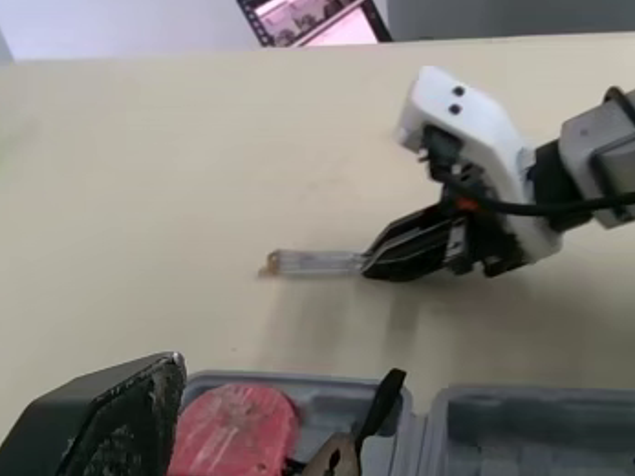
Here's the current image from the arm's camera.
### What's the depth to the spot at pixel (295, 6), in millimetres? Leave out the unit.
1022

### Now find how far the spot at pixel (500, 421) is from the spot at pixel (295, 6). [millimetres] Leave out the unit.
829

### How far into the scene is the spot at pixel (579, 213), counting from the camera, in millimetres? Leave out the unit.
341

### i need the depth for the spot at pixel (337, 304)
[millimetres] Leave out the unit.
409

